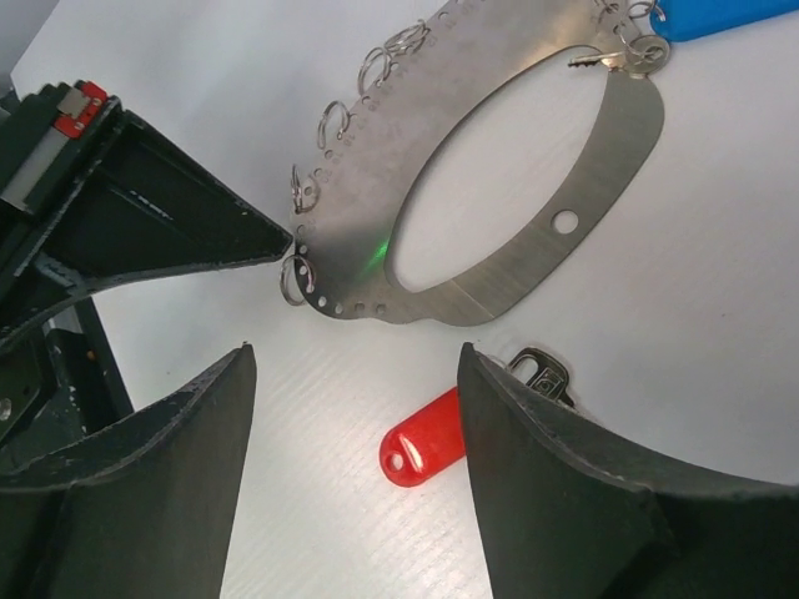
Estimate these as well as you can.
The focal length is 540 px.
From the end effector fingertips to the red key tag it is 2 in.
